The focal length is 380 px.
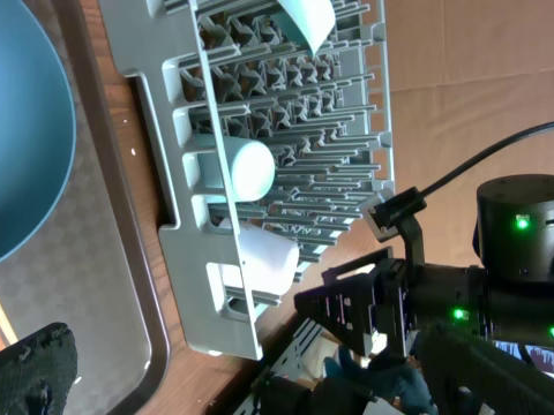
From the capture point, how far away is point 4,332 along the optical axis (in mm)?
174

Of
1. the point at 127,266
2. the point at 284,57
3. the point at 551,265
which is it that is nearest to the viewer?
the point at 551,265

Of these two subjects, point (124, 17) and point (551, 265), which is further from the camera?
point (124, 17)

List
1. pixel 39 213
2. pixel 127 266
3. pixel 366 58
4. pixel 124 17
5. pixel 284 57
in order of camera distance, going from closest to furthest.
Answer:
pixel 39 213 → pixel 124 17 → pixel 127 266 → pixel 284 57 → pixel 366 58

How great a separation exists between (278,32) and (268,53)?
0.093m

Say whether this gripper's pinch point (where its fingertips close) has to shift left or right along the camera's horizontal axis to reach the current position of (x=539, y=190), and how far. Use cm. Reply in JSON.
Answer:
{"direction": "right", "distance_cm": 18.3}

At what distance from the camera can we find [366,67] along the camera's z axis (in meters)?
0.688

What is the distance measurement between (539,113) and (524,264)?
1.982 ft

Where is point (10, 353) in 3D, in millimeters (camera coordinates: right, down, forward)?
(-54, 30, 71)

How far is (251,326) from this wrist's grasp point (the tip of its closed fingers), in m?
0.285

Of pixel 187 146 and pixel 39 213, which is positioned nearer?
pixel 39 213

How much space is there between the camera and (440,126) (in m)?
0.816

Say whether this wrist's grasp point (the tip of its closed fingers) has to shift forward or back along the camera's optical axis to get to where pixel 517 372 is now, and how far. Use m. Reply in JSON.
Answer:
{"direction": "back", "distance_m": 0.026}

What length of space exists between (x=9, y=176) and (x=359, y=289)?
275 millimetres

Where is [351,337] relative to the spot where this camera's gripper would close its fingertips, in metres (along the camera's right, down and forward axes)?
(0.071, 0.075, 0.226)

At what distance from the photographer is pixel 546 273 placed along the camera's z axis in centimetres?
26.3

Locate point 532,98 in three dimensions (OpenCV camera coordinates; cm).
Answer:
(47.0, -20.2, 73.0)

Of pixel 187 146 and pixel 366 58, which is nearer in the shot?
pixel 187 146

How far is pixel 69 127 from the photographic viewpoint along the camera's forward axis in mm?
250

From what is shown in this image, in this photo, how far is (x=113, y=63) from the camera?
0.330 m

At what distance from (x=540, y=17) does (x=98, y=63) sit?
74.1 centimetres

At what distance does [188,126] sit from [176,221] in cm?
9.6

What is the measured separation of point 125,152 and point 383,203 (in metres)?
0.240

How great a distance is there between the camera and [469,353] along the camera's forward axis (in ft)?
0.255

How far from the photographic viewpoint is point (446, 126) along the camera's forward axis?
0.810 metres

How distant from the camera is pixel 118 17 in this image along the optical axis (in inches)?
12.28

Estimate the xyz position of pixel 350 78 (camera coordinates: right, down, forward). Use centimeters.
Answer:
(12.4, -22.1, 65.6)
